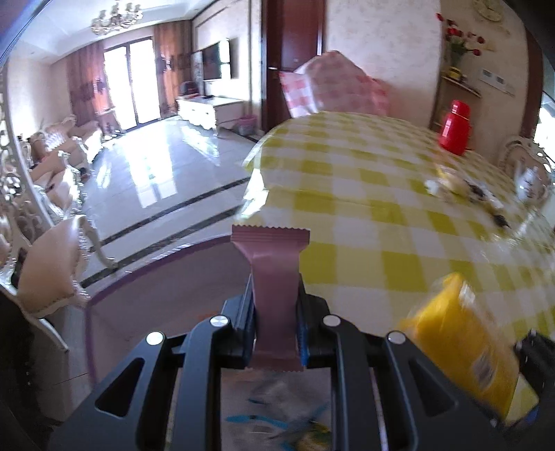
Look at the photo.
Seen from the camera, which is farther off, the point at (149, 98) or the slim mauve wrapper at pixel (274, 295)? Use a full sentence.

Of the point at (149, 98) and the slim mauve wrapper at pixel (274, 295), the one farther from the camera is the point at (149, 98).

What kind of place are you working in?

A room in a home

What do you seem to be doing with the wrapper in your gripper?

Putting it into a tub

Please tell me whether the spot at pixel (146, 288) or the yellow-checked table at pixel (364, 194) is farther from the camera. Use a full sentence.

Between the spot at pixel (146, 288) and the yellow-checked table at pixel (364, 194), the greater distance from the camera belongs to the yellow-checked table.

Give the 3D distance separating the slim mauve wrapper at pixel (274, 295) and the point at (159, 62). Use a full sentence.

The 3D distance between the slim mauve wrapper at pixel (274, 295) and the point at (159, 62) comes to 538.9cm.

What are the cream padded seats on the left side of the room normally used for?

Sitting on

